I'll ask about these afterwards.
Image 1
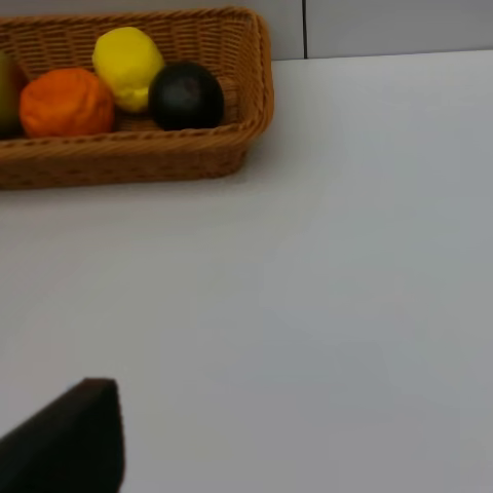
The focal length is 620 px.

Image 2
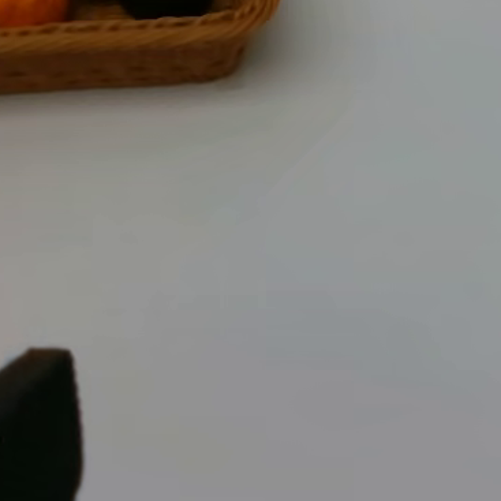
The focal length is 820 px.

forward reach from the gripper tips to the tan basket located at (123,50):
15 inches
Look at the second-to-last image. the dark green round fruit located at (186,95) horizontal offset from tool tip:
left by 5 inches
